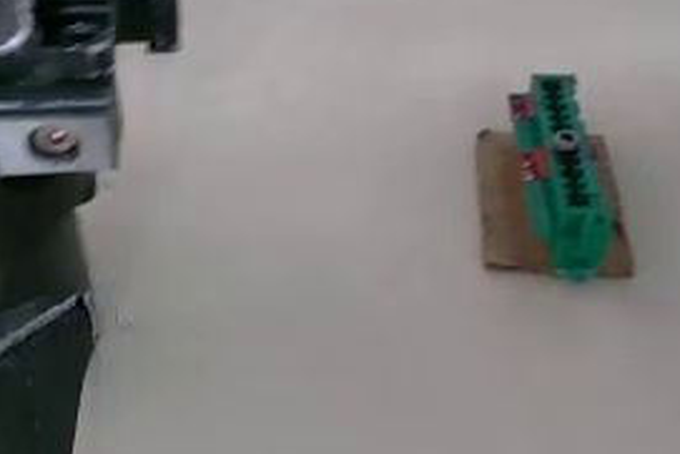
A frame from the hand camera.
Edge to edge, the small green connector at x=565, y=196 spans 1.4cm.
